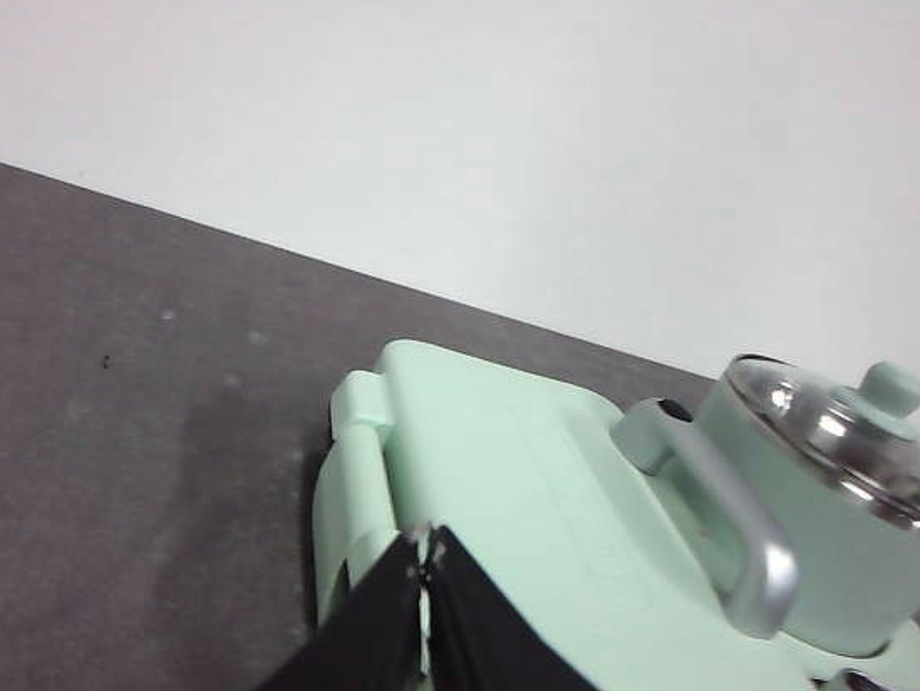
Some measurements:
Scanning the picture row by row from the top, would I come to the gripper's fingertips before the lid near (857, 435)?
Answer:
no
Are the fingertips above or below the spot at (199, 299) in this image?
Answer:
below
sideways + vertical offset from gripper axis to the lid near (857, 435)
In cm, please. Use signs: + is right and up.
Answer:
[+23.1, -10.6]
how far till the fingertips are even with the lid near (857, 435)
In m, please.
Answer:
0.268
